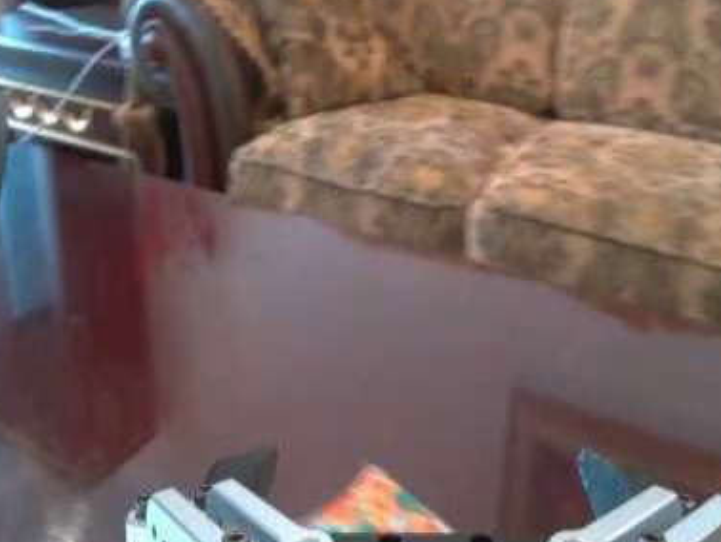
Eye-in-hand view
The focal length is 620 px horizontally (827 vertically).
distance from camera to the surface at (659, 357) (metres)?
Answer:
0.563 metres.
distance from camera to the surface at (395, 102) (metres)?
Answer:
1.521 metres.
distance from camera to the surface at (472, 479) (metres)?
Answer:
0.423 metres.
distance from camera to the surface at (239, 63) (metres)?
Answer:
1.354 metres.
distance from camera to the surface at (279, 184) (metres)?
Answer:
1.258 metres.
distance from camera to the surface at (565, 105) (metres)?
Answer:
1.504 metres.
